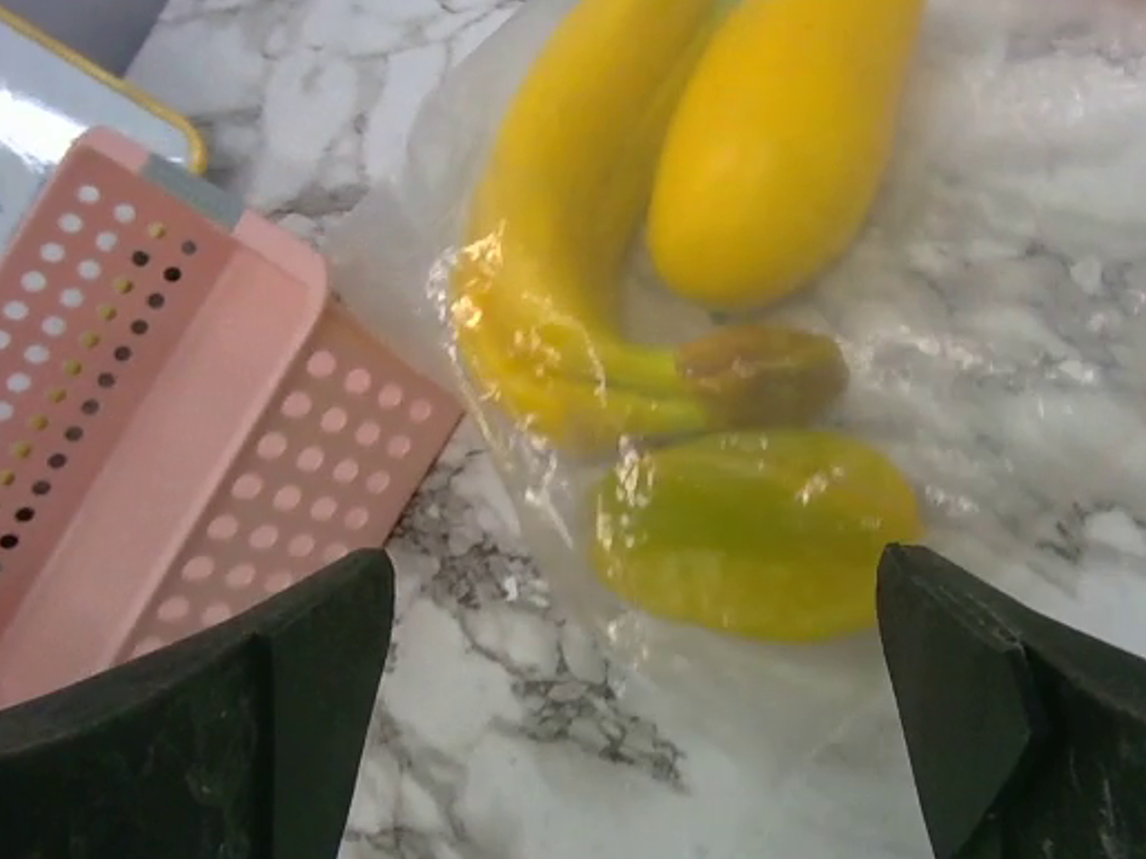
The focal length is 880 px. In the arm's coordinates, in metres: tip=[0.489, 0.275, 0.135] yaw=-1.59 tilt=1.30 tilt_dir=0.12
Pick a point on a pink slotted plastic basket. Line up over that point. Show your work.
Pink slotted plastic basket: pixel (188, 432)
Spot straight below the gripper: (787, 636)
Gap right in the image: about -0.298 m
Gap up in the image: about 0.127 m
Image right, in the arm's axes = (cos(yaw), sin(yaw)) = (cos(-1.59), sin(-1.59)) = (-0.019, -1.000)
Image up, in the arm's axes = (-sin(yaw), cos(yaw)) = (1.000, -0.019)
Move = gap right * image right + gap up * image up = -0.298 * (-0.019, -1.000) + 0.127 * (1.000, -0.019) = (0.133, 0.296) m
Target = tip + move = (0.489, 0.275) + (0.133, 0.296) = (0.622, 0.571) m
Distance to move = sqrt(0.133^2 + 0.296^2) = 0.325 m
Lined up already (within 0.02 m)? 0.325 >= 0.02, so no
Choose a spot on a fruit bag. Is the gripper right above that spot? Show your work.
Fruit bag: pixel (806, 250)
Spot straight below the gripper: (787, 636)
Gap right in the image: about 0.013 m
Gap up in the image: about 0.110 m
Image right, in the arm's axes = (cos(yaw), sin(yaw)) = (cos(-1.59), sin(-1.59)) = (-0.019, -1.000)
Image up, in the arm's axes = (-sin(yaw), cos(yaw)) = (1.000, -0.019)
Move = gap right * image right + gap up * image up = 0.013 * (-0.019, -1.000) + 0.110 * (1.000, -0.019) = (0.110, -0.015) m
Target = tip + move = (0.489, 0.275) + (0.110, -0.015) = (0.599, 0.260) m
Distance to move = sqrt(0.110^2 + (-0.015)^2) = 0.111 m
Lined up (within 0.02 m)? 0.111 >= 0.02, so no
